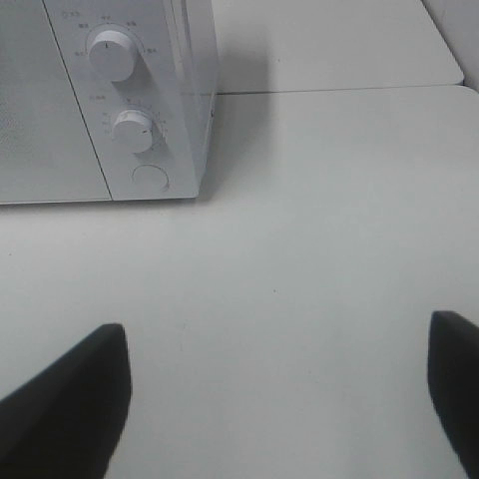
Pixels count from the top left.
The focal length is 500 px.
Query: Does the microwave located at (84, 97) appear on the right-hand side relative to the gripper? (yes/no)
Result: no
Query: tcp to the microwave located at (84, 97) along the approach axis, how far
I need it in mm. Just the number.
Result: 361
